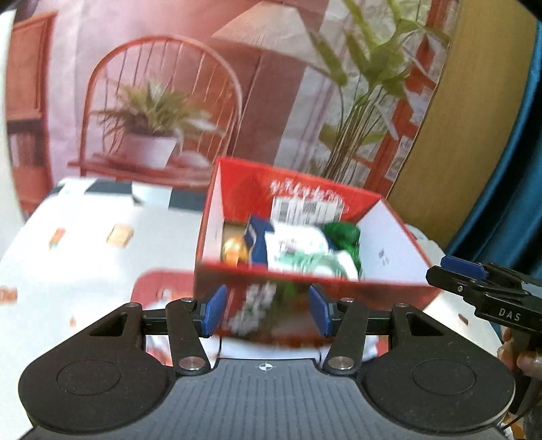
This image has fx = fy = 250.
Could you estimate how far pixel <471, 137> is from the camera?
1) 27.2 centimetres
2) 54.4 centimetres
2
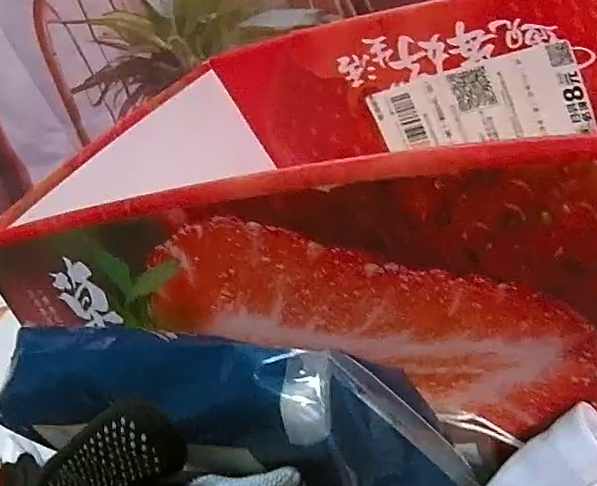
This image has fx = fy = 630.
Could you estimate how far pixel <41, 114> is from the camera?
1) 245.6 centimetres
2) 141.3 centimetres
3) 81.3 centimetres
3
